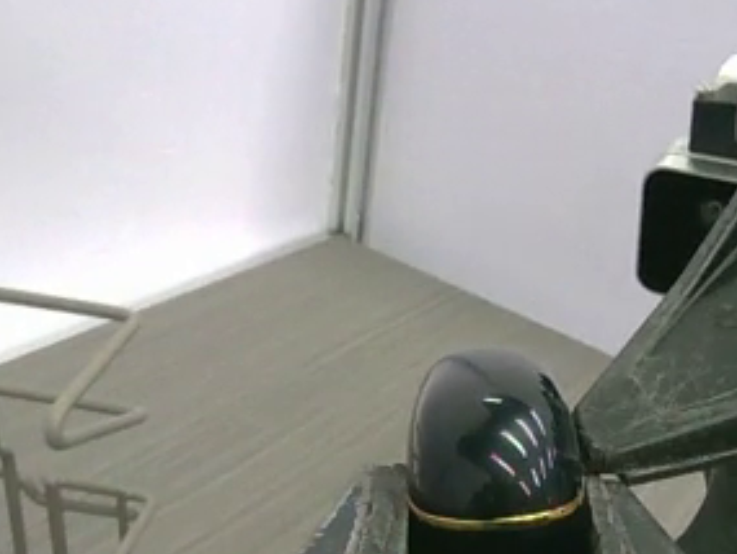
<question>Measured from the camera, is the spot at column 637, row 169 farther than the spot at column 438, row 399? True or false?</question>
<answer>True.</answer>
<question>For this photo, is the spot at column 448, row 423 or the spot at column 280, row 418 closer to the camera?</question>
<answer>The spot at column 448, row 423.</answer>
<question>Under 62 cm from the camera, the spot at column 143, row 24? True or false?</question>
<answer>False.</answer>
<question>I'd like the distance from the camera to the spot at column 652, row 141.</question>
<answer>81.0 cm.</answer>
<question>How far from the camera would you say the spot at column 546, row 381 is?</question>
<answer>13.2 cm.</answer>
